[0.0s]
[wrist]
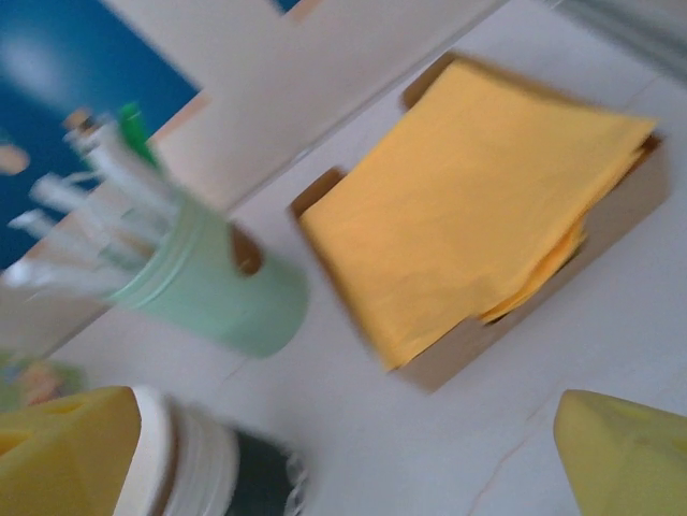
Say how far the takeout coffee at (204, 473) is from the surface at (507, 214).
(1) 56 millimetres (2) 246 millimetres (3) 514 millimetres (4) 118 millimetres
2
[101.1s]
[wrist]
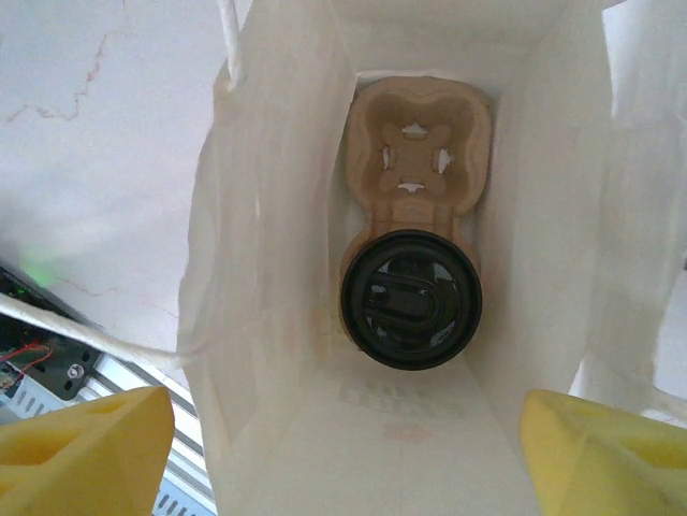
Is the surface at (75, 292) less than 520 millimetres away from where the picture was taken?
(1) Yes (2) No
1
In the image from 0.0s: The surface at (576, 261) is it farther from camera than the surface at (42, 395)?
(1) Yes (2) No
2
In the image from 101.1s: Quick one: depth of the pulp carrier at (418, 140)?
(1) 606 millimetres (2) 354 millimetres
2
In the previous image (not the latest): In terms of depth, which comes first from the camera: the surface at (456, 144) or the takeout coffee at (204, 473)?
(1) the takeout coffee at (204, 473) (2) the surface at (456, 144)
1
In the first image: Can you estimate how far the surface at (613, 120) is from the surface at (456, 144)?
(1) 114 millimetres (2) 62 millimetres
1
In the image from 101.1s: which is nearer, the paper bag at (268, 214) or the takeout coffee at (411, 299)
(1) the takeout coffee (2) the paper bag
2
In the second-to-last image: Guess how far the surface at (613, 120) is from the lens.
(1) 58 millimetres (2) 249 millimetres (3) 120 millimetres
2
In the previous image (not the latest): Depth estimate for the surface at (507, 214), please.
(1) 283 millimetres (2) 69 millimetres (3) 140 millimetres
1
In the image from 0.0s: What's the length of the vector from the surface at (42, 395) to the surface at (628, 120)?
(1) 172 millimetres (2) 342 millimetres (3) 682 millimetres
3
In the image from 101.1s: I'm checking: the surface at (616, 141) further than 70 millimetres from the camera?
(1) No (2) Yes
2
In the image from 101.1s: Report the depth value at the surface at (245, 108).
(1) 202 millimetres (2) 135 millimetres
2
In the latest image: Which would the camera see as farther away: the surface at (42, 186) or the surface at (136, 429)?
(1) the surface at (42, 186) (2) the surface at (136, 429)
1
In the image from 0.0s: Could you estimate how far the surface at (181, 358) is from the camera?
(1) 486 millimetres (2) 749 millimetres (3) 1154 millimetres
1
